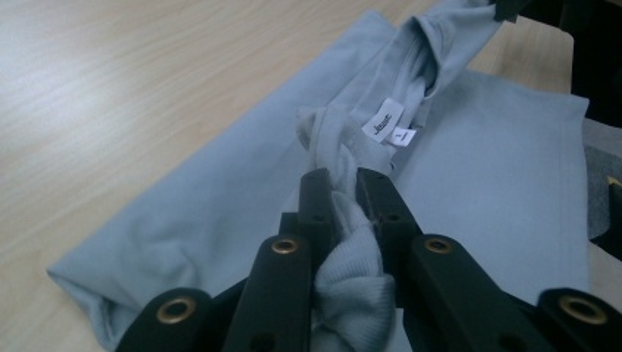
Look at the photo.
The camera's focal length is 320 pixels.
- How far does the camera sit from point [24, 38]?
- Approx. 277 millimeters.
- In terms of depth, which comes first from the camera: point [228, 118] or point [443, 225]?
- Point [443, 225].
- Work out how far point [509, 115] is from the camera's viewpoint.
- Approx. 285 millimeters.
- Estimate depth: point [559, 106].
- Approx. 295 millimeters.
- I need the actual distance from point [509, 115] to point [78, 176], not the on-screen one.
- Approx. 340 millimeters.
